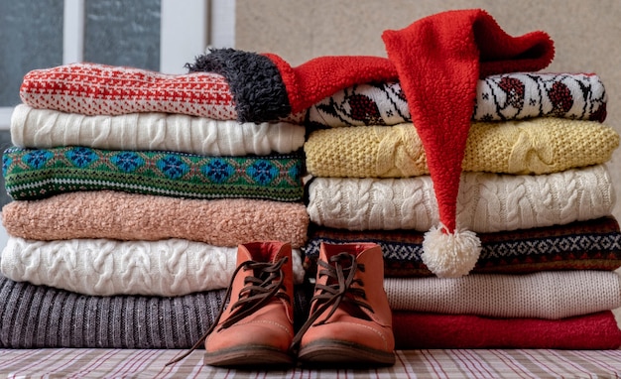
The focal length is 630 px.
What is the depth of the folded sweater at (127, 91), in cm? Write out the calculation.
Opposite edges: (20, 87), (231, 94)
Real span: about 28.3 cm
Span in pixels = sqrt((231 - 20)^2 + (94 - 87)^2) = 211 px
Depth = focal length * real span / span in pixels = 630 * 28.3 / 211 = 84.5 cm
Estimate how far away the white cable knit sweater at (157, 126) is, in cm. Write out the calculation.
Opposite edges: (11, 124), (305, 137)
Real span: about 39.9 cm
Span in pixels = sqrt((305 - 11)^2 + (137 - 124)^2) = 294 px
Depth = focal length * real span / span in pixels = 630 * 39.9 / 294 = 85.5 cm
